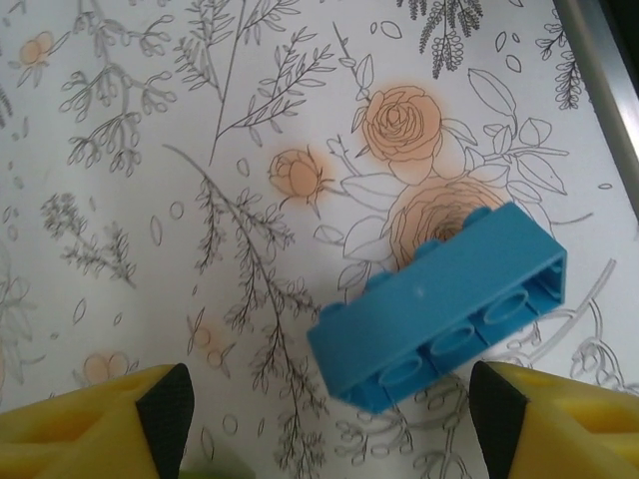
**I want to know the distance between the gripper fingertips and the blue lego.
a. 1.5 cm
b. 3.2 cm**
b.

